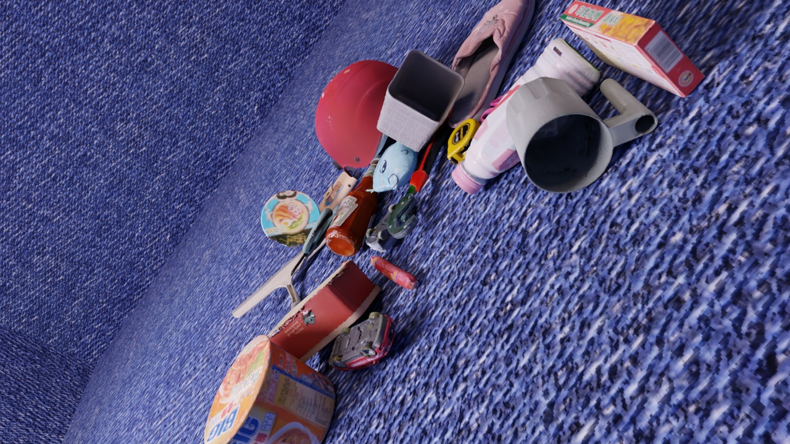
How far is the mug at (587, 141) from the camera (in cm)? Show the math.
Edge pixels: (506, 125), (657, 125)
True size ≈ 15.0 cm
Size in pixels = 657 − 506 = 151 px
Focal length ≈ 570 px
Depth = focal length × true size ÷ size in pixels = 570 × 15.0 ÷ 151 = 56.6 cm
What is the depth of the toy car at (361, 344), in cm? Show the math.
Edge pixels: (330, 365), (394, 324)
True size ≈ 9.2 cm
Size in pixels = √((394 − 330)² + (365 − 324)²) = 76 px
Depth = focal length × true size ÷ size in pixels = 570 × 9.2 ÷ 76 = 69.0 cm
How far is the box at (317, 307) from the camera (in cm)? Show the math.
Edge pixels: (284, 350), (367, 276)
True size ≈ 15.4 cm
Size in pixels = √((367 − 284)² + (350 − 276)²) = 111 px
Depth = focal length × true size ÷ size in pixels = 570 × 15.4 ÷ 111 = 79.1 cm
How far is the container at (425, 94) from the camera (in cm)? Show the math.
Edge pixels: (440, 62), (395, 140)
True size ≈ 13.2 cm
Size in pixels = √((440 − 395)² + (140 − 62)²) = 90 px
Depth = focal length × true size ÷ size in pixels = 570 × 13.2 ÷ 90 = 83.6 cm
